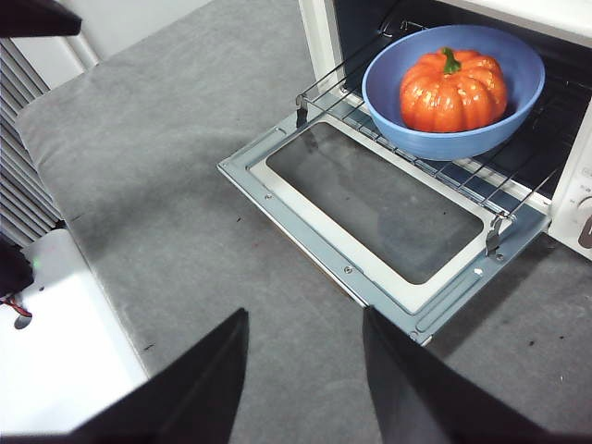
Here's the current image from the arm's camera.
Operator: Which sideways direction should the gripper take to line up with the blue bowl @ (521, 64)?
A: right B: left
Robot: A
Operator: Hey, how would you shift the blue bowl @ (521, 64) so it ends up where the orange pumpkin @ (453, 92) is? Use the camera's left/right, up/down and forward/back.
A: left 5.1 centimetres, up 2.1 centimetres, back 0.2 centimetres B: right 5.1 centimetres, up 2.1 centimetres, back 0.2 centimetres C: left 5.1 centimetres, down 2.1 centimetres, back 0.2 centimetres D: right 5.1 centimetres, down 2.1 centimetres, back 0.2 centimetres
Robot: C
